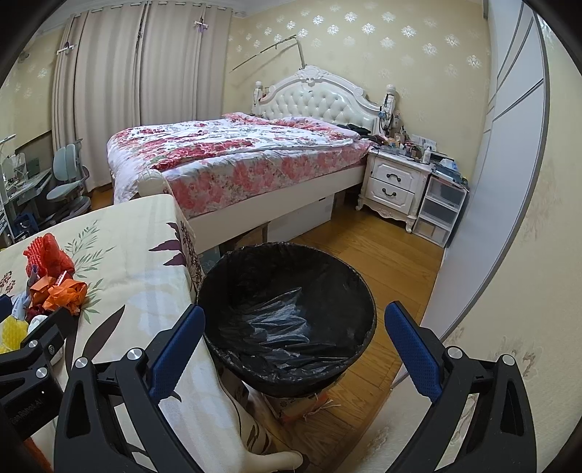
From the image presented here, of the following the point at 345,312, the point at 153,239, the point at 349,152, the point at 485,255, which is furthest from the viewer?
the point at 349,152

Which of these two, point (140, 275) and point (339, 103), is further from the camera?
point (339, 103)

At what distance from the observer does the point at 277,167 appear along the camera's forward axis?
1017mm

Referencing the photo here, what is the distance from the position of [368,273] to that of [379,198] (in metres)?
0.794

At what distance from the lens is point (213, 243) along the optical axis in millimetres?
939

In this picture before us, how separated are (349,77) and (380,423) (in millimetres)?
2667

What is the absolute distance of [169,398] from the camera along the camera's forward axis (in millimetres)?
132

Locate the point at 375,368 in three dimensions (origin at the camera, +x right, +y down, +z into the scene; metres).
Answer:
(0.334, 0.504, 0.765)

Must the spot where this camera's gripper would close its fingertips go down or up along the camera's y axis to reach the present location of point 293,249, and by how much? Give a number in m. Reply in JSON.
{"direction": "up", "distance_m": 0.028}

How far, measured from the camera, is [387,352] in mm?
828

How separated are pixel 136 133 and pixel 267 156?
1.511 meters

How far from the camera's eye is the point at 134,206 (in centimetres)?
38.2

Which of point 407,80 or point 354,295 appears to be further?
point 407,80

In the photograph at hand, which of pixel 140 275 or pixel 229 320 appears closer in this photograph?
pixel 140 275

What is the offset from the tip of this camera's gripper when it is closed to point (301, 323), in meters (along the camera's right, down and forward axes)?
(0.012, 0.105, 0.256)

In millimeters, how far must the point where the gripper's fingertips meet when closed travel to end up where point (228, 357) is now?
161

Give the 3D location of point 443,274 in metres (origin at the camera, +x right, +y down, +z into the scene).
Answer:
(0.855, 0.170, 1.065)

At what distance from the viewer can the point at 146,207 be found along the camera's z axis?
15.01 inches

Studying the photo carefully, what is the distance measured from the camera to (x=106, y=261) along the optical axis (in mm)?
240

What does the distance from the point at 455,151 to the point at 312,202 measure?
1.469 metres

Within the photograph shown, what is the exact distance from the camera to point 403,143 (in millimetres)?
1694

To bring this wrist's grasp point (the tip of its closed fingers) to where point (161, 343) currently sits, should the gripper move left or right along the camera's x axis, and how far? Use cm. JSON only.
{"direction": "left", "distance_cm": 5.5}

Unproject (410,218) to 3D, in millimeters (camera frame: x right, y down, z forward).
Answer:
(956, -219, 1648)

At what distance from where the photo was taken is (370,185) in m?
1.770

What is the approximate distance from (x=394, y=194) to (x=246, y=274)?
1598mm

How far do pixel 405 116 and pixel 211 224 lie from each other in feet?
6.445

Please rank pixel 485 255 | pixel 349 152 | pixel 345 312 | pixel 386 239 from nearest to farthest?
pixel 345 312 → pixel 485 255 → pixel 349 152 → pixel 386 239
